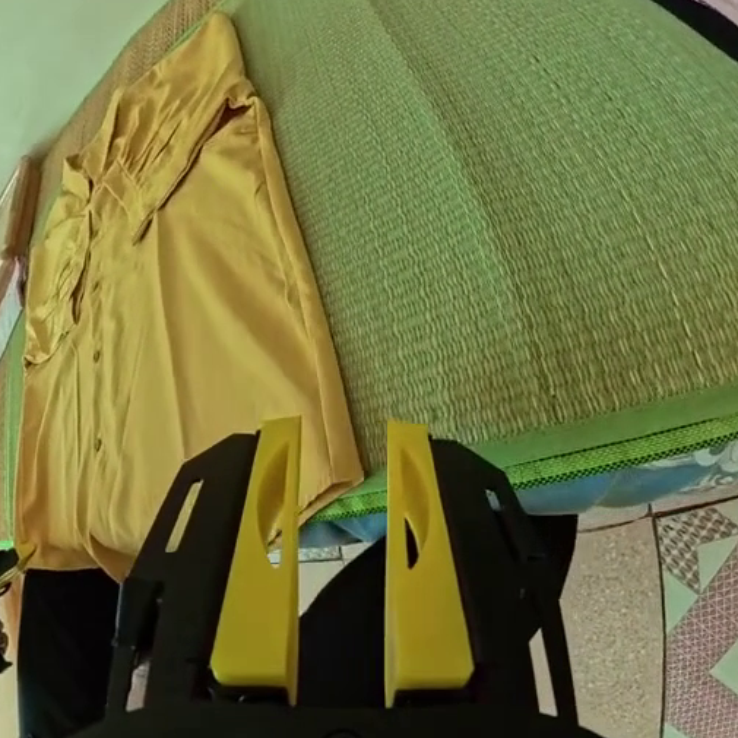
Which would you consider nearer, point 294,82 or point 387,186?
point 387,186

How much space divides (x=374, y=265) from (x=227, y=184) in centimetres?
24.3

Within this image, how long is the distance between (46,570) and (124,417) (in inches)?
15.66

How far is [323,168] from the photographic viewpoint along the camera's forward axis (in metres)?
0.377

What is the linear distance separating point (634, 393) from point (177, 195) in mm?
569

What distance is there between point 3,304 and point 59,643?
3.594 ft

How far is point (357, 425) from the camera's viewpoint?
29.4cm

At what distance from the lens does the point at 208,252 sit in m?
0.434

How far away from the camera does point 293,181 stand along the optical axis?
39.5 cm

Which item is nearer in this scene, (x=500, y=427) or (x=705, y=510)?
(x=500, y=427)

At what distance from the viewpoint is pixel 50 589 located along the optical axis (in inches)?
20.25

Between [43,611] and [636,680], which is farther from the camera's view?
[636,680]

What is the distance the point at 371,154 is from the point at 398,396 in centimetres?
22.4

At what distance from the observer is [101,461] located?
502 mm

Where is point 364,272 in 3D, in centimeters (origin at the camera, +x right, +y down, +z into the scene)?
(-0.3, -7.7, 32.4)

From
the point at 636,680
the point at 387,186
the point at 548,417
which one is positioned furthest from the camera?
the point at 636,680

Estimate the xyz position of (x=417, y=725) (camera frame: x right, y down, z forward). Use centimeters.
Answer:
(0.7, 4.7, 4.1)

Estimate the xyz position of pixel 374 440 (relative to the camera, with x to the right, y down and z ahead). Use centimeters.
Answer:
(0.4, 5.0, 28.3)

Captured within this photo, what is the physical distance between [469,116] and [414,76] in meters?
0.085

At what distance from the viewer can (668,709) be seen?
1.899ft

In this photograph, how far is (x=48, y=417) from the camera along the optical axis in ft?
2.150

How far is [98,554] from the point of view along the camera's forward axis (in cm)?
47.7

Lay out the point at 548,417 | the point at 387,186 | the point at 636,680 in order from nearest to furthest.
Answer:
the point at 548,417, the point at 387,186, the point at 636,680
